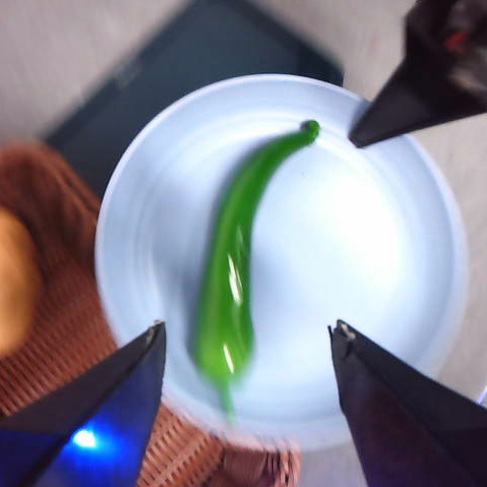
<question>is the plate seen at (359, 233) on the gripper's right side</question>
<answer>Yep.</answer>
<question>Is the pepper seen at (226, 323) left or right of the robot hand? Reply in plain English.</question>
<answer>Hmm, left.</answer>
<question>how much further does the gripper need to advance to be level with the plate seen at (359, 233)
Round it. Reply in plain English.</question>
<answer>Around 17 cm to go.</answer>
